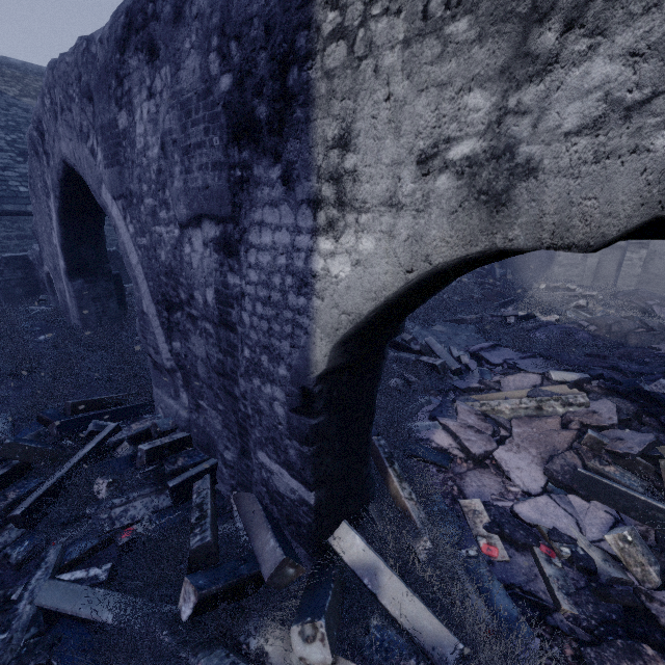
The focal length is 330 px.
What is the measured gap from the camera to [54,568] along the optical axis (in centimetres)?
281

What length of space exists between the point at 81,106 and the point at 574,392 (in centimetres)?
760

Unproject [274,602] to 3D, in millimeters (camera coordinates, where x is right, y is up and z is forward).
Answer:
(-424, -1981, 2443)

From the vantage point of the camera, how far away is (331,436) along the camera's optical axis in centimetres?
244

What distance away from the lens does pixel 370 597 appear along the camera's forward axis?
2559mm

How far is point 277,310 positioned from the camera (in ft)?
7.23

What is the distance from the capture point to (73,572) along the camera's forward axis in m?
2.78

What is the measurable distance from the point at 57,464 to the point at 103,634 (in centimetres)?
200

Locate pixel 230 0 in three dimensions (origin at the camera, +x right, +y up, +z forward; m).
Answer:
(-0.57, 1.86, 1.86)

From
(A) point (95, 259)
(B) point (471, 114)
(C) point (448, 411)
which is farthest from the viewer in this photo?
(A) point (95, 259)

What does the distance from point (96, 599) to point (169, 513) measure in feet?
2.32

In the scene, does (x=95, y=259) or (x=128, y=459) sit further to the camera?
(x=95, y=259)

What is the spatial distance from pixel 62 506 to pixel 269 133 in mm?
3901

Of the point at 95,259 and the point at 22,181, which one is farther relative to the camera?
the point at 22,181

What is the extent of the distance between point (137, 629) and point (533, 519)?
356cm

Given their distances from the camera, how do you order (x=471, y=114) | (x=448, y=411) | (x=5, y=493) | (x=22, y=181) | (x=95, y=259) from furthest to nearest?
(x=22, y=181) → (x=95, y=259) → (x=448, y=411) → (x=5, y=493) → (x=471, y=114)

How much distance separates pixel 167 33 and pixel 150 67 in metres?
0.42

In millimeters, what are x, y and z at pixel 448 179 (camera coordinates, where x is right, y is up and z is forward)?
(446, 590, 1279)

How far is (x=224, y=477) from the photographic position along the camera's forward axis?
3512mm

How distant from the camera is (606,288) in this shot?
13266 millimetres

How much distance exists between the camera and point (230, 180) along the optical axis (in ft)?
7.36

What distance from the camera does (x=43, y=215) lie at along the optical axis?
7754mm

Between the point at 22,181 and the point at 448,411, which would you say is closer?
the point at 448,411
